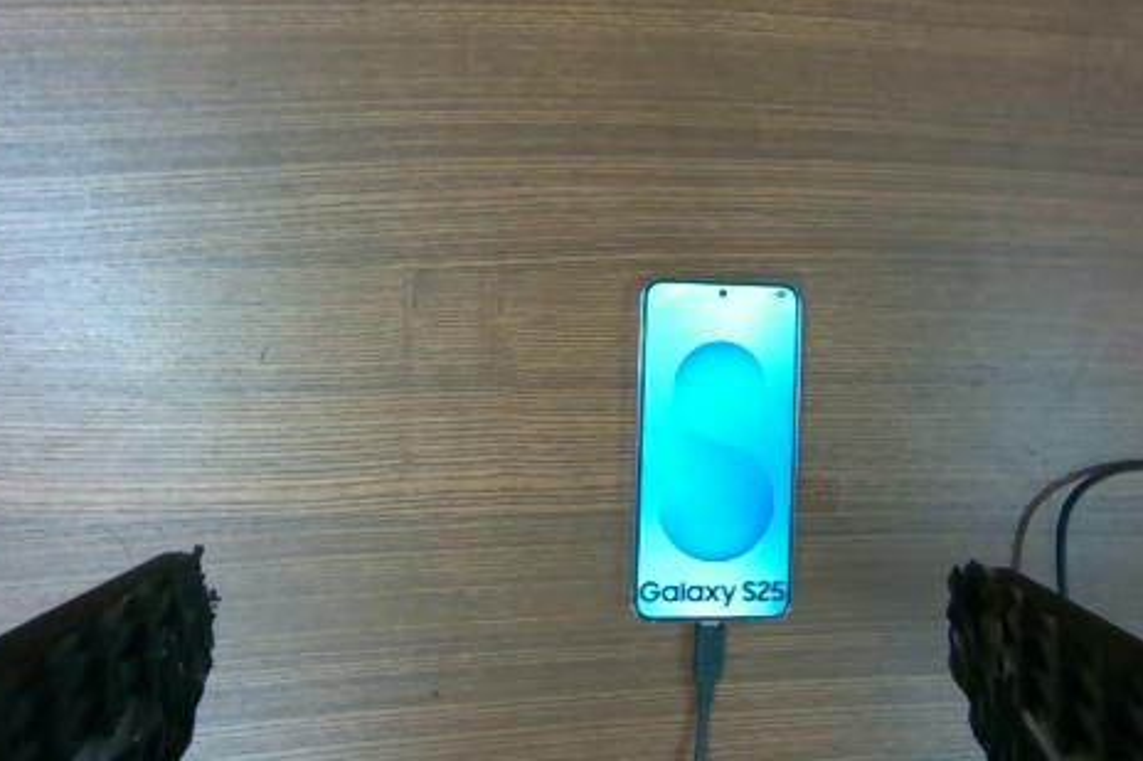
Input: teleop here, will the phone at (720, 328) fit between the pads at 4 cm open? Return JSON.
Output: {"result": false}
